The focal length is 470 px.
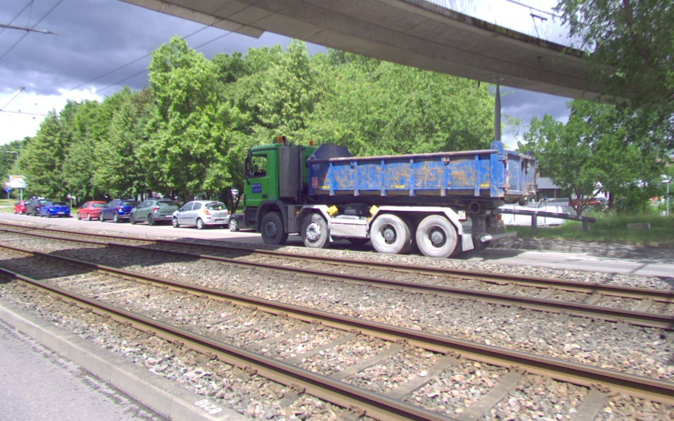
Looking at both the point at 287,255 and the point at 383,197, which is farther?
the point at 383,197

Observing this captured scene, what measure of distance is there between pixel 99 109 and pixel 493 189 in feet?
195

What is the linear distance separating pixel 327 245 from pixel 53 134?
52523 millimetres

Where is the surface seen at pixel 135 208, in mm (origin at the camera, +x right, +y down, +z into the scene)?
(-12416, -142, 29635)

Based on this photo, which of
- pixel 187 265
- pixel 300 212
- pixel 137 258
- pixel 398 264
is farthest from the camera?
pixel 300 212

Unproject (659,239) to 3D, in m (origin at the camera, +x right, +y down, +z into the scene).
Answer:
(9.44, 0.84, 13.43)

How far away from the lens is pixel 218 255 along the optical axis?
12.6 m

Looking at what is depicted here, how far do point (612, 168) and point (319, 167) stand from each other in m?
9.70

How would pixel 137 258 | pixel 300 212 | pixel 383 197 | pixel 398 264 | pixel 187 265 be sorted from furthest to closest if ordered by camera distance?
1. pixel 300 212
2. pixel 383 197
3. pixel 137 258
4. pixel 187 265
5. pixel 398 264

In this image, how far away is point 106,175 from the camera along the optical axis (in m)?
39.5

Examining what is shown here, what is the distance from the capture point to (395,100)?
23083 mm

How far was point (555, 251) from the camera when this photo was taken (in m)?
13.1

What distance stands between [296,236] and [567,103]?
4802cm

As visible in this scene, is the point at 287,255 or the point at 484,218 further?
the point at 287,255

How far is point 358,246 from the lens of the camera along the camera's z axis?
1371cm

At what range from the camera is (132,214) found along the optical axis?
29944mm

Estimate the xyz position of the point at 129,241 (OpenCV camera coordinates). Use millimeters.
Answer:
(-7520, 1076, 17470)

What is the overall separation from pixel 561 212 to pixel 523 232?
5.87 metres

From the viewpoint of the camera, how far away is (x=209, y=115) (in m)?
32.8

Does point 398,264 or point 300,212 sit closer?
point 398,264

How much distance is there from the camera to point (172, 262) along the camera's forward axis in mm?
10532

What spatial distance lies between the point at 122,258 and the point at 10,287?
358 cm

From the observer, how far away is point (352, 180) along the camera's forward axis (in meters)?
12.5
